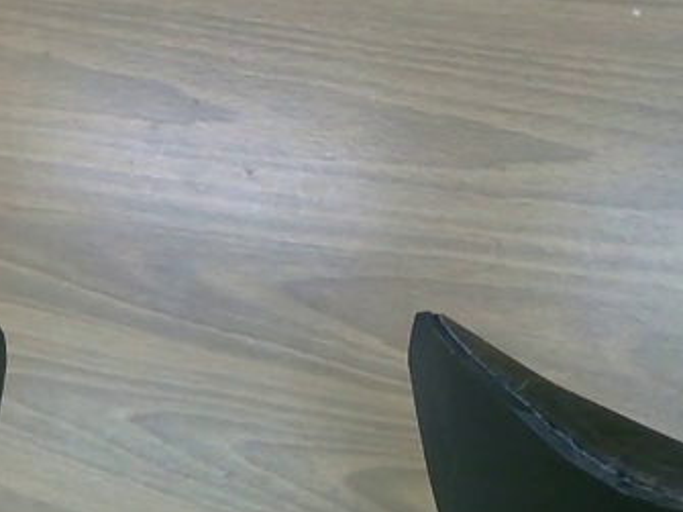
What's the depth of the spot at (66, 76) in this frame?
A: 1.531 metres
B: 0.334 metres
C: 0.716 metres
=> B
Measure the straight-line distance from the spot at (162, 445) to the spot at (445, 492).
A: 0.116 metres
B: 0.213 metres
=> B
What distance is there between the spot at (17, 302) and the spot at (272, 139)?
A: 0.302 metres
B: 0.132 metres
C: 0.199 metres
=> B
